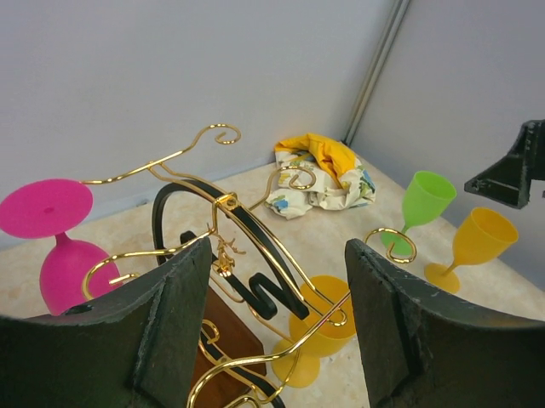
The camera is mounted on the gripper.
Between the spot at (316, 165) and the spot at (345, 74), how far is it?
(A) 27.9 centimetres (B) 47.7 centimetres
A

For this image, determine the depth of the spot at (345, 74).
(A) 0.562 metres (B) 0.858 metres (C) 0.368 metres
B

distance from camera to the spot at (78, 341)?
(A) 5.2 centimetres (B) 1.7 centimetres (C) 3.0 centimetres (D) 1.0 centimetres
A

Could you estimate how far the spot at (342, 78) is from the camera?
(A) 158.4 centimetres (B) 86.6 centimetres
B

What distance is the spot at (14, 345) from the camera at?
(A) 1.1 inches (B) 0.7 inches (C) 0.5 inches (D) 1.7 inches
D

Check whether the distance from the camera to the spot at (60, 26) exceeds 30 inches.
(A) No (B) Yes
A

